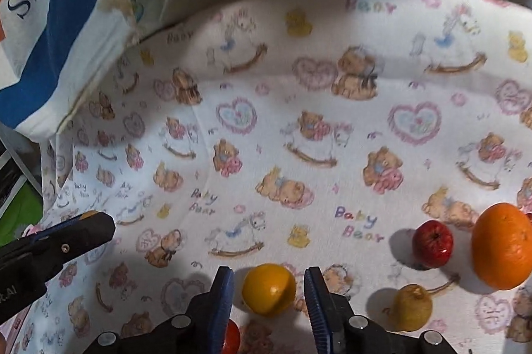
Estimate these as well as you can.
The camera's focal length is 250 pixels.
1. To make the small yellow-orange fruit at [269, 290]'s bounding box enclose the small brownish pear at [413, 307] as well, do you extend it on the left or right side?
right
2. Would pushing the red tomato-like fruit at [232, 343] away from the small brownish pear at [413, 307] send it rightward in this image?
no
